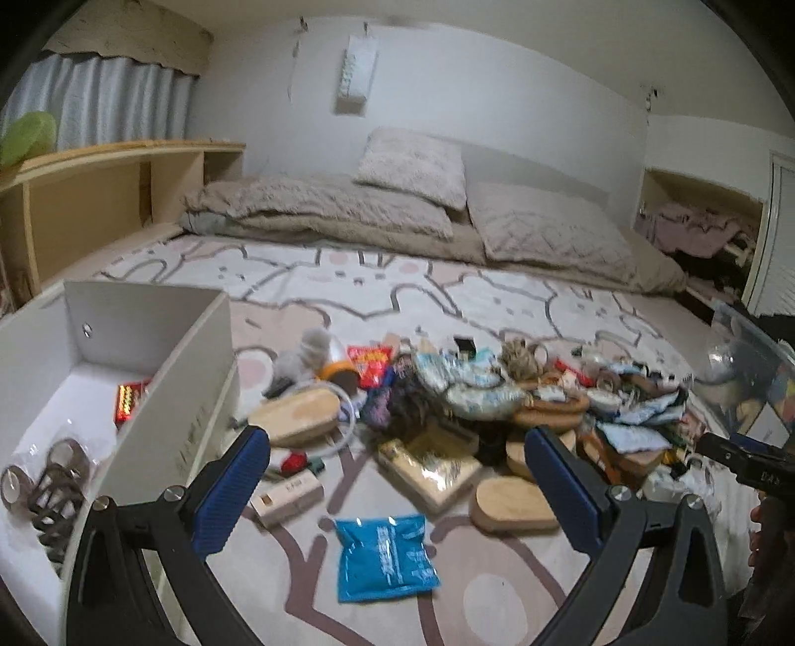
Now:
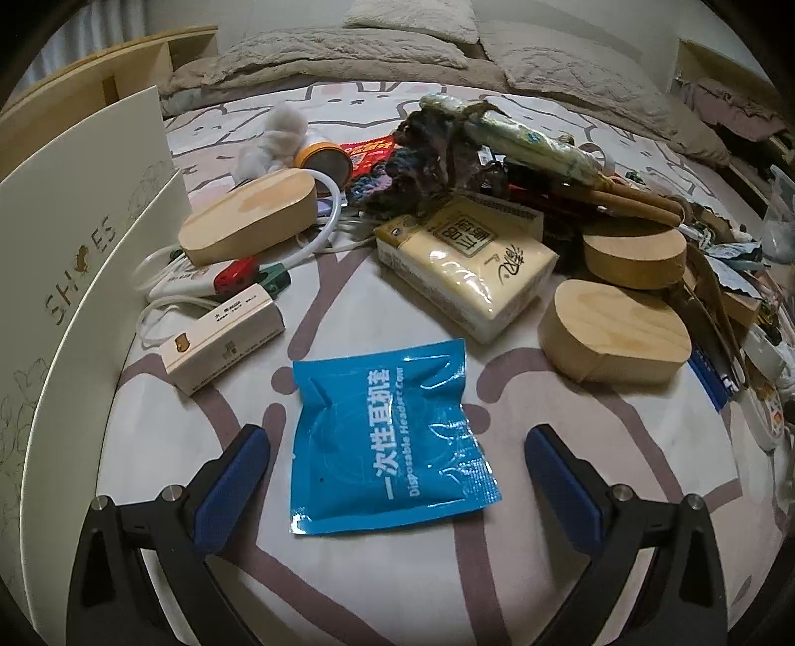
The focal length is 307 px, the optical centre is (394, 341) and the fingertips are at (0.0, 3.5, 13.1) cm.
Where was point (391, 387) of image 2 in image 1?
[389, 536]
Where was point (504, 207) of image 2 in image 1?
[455, 432]
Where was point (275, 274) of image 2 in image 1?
[316, 464]
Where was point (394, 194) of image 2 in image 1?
[391, 424]
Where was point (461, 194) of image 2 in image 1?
[431, 422]
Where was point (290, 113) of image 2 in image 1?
[320, 333]
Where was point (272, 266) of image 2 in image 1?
[313, 456]
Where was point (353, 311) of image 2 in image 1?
[363, 491]
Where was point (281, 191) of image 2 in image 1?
[319, 406]
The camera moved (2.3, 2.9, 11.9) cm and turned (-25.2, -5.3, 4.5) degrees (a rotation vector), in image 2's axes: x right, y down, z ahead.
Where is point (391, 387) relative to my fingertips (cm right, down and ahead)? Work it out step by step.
Same point in image 1: (389, 536)
Lens distortion: noticeable, but triangulation still works here
Corrected for the turn = (389, 536) rotated by (25.2, 5.3, -4.5) degrees = (425, 379)
Disparity in x = 425 − 391 = 34 px
Pixels from centre = 425 − 394 = 31 px
Depth = (focal length × move right − pixels from centre × move ahead) ÷ disparity = (307 × 2.3 − 31 × 11.9) ÷ 34 = (706.1 − 368.9) ÷ 34 = 337.2 ÷ 34 = 9.9 cm
Right of the camera = (x − centre x) × depth ÷ focal length = (391 − 394) × 9.9 ÷ 307 = -0.1 cm
Down from the camera = (y − centre y) × depth ÷ focal length = (387 − 341) × 9.9 ÷ 307 = 1.5 cm
Offset = (right, down, depth) − fingertips = (-0.1, 1.5, 9.9) − (0.0, 3.5, 13.1) = (-0.1, -2.0, -3.2) cm
If I closed now, would that point be between the fingertips? no
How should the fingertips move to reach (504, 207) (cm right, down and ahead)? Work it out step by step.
Same point in image 1: (455, 432)
Lens distortion: too large to triangulate
Depth ≈ 14.4 cm
Right of the camera ≈ 5.8 cm
Down from the camera ≈ -7.1 cm
Offset = (right, down, depth) − fingertips = (5.8, -7.1, 14.4) − (0.0, 3.5, 13.1) = (5.8, -10.6, 1.3) cm
If I closed now, would that point be between the fingertips? no
